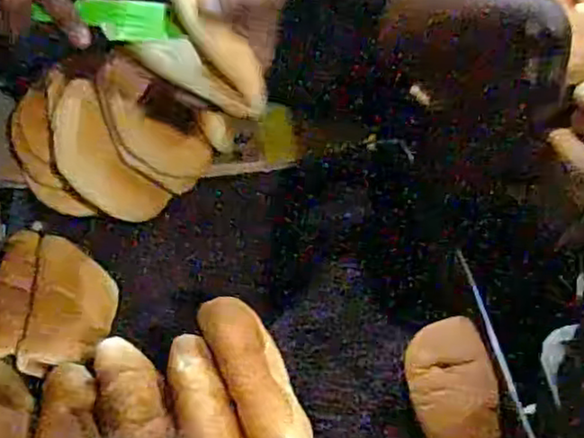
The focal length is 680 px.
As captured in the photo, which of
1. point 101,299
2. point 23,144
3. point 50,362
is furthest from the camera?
point 23,144

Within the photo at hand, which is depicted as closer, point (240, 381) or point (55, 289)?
point (240, 381)

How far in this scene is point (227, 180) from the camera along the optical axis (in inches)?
28.81

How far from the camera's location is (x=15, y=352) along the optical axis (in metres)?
0.569

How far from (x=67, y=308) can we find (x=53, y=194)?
0.492 ft

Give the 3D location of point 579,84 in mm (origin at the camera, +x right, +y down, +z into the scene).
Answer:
(318, -149, 770)

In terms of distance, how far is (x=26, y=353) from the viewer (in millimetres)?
560

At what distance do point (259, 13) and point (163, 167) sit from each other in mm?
209

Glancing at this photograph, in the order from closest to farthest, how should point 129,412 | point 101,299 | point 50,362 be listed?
point 129,412
point 50,362
point 101,299

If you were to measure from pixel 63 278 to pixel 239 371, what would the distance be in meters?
0.195

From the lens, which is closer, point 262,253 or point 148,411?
point 148,411

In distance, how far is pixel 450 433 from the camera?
0.554 m

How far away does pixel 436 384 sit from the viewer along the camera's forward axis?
57.0cm

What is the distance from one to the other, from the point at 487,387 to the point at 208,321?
243 mm

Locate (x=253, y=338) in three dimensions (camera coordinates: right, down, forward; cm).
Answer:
(-3.2, 9.9, 55.9)

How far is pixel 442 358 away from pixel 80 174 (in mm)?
374

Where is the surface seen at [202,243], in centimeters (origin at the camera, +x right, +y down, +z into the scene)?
(-9.6, 2.6, 73.1)

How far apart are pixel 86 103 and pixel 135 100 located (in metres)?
0.045

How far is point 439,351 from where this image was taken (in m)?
0.584

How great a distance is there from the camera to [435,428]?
557 millimetres

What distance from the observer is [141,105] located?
2.133 feet

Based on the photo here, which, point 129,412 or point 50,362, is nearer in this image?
point 129,412

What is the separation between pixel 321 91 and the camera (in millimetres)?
718
